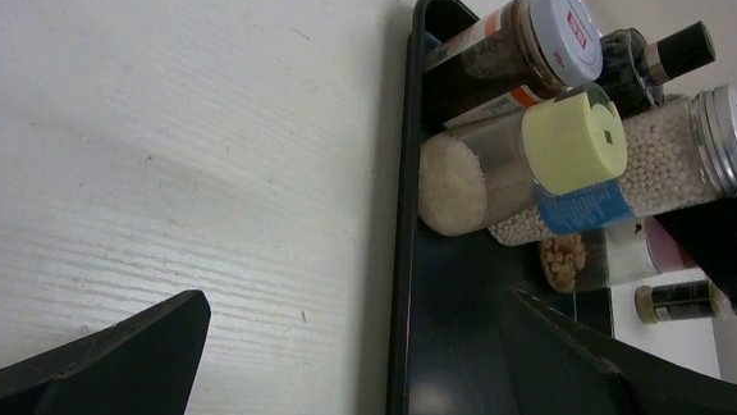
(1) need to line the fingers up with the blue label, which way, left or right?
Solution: Right
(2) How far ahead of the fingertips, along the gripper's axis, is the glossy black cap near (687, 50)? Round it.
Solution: Around 0.18 m
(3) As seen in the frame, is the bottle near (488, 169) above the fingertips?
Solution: Yes
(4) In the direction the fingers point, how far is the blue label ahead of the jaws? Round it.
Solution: Around 0.12 m
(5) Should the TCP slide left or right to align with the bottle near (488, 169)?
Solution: Right
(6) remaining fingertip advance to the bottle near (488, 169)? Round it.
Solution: Around 0.12 m
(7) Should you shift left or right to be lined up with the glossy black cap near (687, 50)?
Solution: Right
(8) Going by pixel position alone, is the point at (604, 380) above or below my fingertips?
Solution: Below
